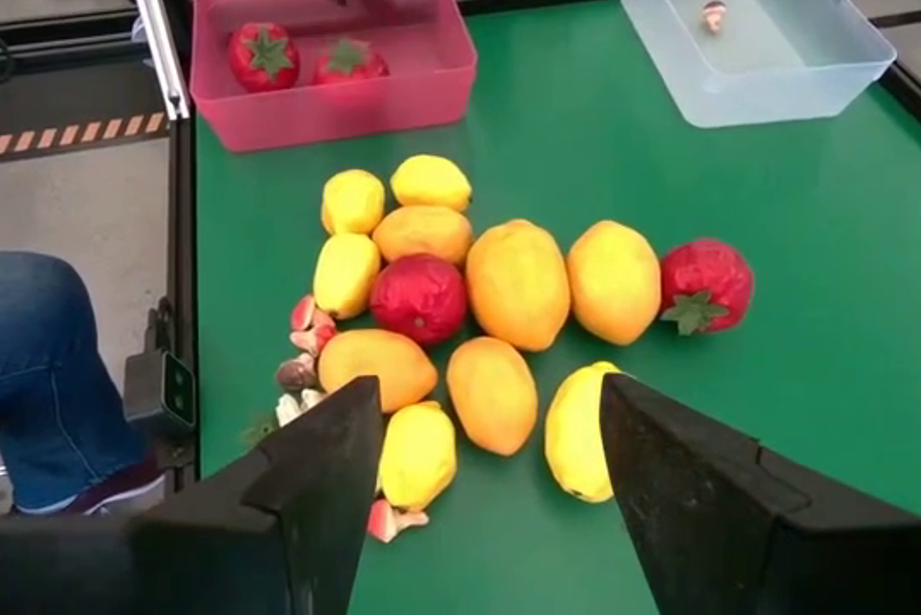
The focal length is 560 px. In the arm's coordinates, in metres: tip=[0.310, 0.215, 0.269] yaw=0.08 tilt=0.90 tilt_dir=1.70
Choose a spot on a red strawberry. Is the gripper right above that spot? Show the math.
Red strawberry: at (706, 269)
Going straight down, the gripper lands at: (482, 569)
Offset right in the image: about 0.168 m
Offset up in the image: about 0.194 m
Image right, in the arm's axes = (cos(yaw), sin(yaw)) = (cos(0.08), sin(0.08)) = (0.997, 0.080)
Image up, in the arm's axes = (-sin(yaw), cos(yaw)) = (-0.080, 0.997)
Move = offset right * image right + offset up * image up = 0.168 * (0.997, 0.080) + 0.194 * (-0.080, 0.997) = (0.152, 0.207) m
New position = tip + move = (0.310, 0.215) + (0.152, 0.207) = (0.462, 0.422) m
Length of the move = sqrt(0.152^2 + 0.207^2) = 0.257 m
Lined up (within 0.02 m)? 0.257 >= 0.02, so no
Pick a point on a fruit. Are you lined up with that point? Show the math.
Fruit: at (519, 288)
Going straight down, the gripper lands at: (482, 569)
Offset right in the image: about 0.030 m
Offset up in the image: about 0.171 m
Image right, in the arm's axes = (cos(yaw), sin(yaw)) = (cos(0.08), sin(0.08)) = (0.997, 0.080)
Image up, in the arm's axes = (-sin(yaw), cos(yaw)) = (-0.080, 0.997)
Move = offset right * image right + offset up * image up = 0.030 * (0.997, 0.080) + 0.171 * (-0.080, 0.997) = (0.016, 0.173) m
New position = tip + move = (0.310, 0.215) + (0.016, 0.173) = (0.326, 0.388) m
Length of the move = sqrt(0.016^2 + 0.173^2) = 0.174 m
Lined up (within 0.02 m)? 0.174 >= 0.02, so no
